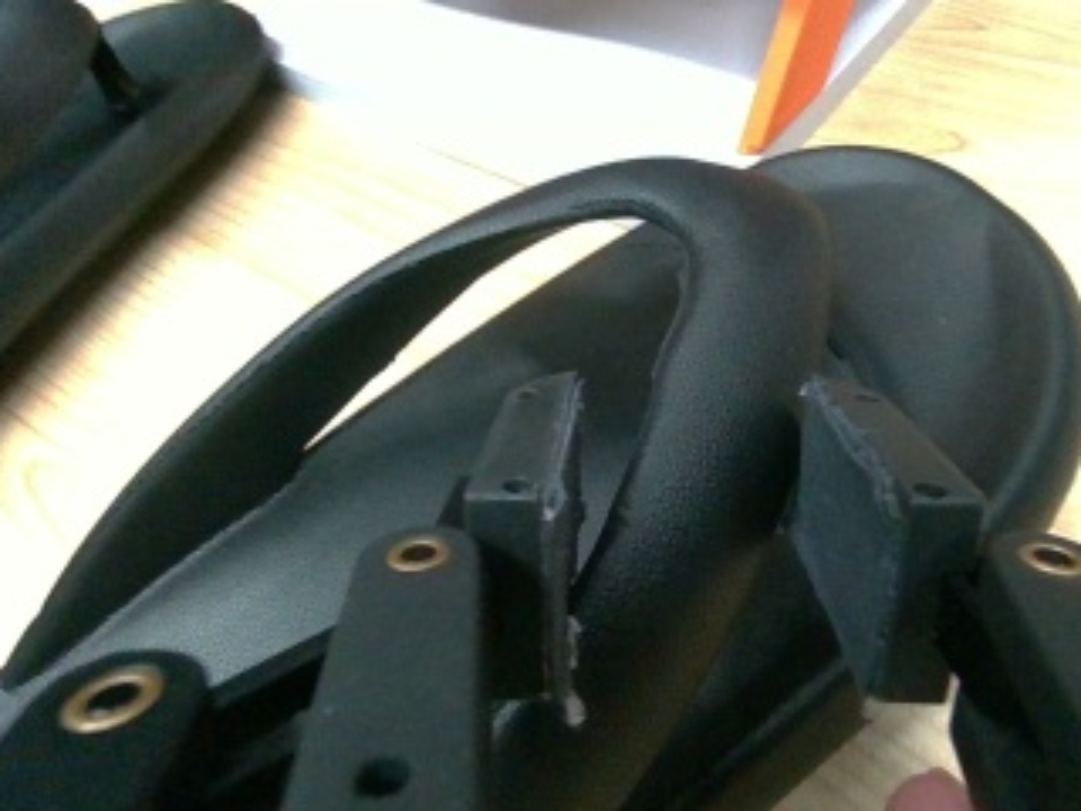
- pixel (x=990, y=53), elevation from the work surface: 0.0 cm
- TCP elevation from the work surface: 4.8 cm
